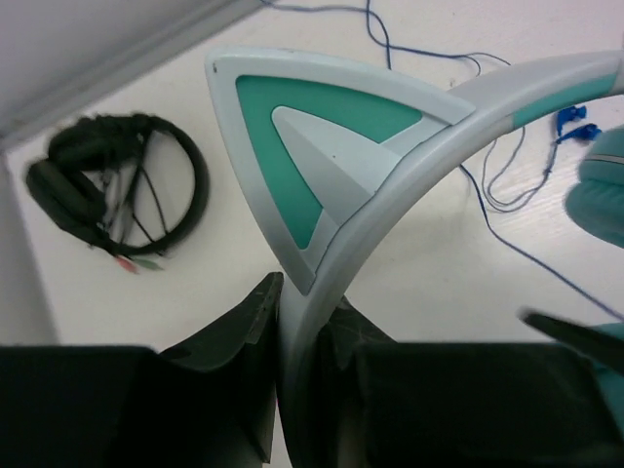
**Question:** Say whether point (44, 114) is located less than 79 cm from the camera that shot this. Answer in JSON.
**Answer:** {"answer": true}

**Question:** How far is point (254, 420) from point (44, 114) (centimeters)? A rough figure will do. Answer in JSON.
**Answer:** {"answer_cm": 61}

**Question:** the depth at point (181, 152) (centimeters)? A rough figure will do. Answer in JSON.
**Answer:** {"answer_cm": 45}

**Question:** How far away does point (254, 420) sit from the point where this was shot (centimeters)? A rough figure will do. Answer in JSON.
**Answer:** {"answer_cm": 8}

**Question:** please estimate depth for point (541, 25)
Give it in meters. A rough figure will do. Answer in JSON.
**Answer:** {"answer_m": 0.38}

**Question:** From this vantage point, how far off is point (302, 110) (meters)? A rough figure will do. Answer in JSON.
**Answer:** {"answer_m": 0.08}

